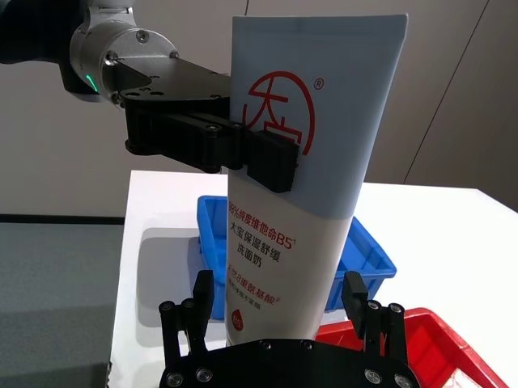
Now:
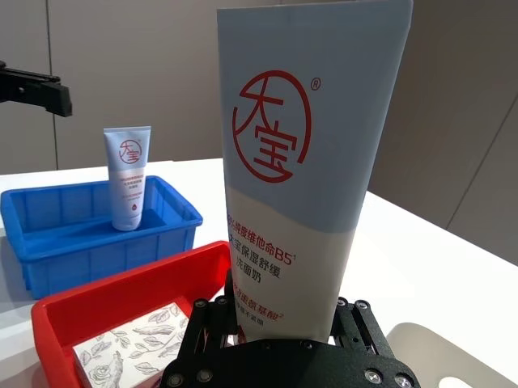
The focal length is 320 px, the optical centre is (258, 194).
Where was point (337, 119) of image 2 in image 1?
on the gripper
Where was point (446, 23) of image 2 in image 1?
out of view
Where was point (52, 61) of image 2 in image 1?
hidden
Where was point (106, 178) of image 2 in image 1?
hidden
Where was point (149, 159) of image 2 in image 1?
hidden
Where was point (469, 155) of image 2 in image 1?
out of view
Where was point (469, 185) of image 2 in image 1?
out of view
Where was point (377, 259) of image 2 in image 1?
out of view
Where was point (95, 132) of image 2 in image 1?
hidden
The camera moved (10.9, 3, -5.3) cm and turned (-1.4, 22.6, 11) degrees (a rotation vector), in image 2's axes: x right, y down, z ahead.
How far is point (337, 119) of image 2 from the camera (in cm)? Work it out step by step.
Match in image 1: it moves with the camera, so can't triangulate
Depth by eye ~ 8.7 cm
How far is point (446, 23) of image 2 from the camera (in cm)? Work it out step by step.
Match in image 1: out of view, so can't triangulate
Depth by eye ~ 196.0 cm
